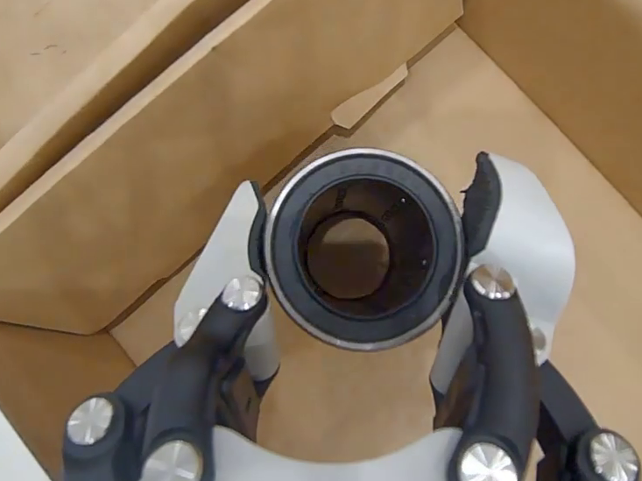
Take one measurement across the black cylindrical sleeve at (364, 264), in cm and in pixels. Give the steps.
Physical size ≈ 5.0 cm
Edges: (364, 149), (364, 350)
Apparent size = 350 - 149 = 201 px
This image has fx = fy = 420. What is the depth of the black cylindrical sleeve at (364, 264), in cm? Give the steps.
Depth = focal length * physical size / apparent size = 420 * 5.0 / 201 = 10.4 cm
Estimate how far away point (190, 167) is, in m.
0.139
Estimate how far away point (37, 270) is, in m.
0.126
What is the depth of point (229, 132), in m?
0.138
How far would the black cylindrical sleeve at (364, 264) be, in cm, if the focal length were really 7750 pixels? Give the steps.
Depth = focal length * physical size / apparent size = 7750 * 5.0 / 201 = 192.8 cm
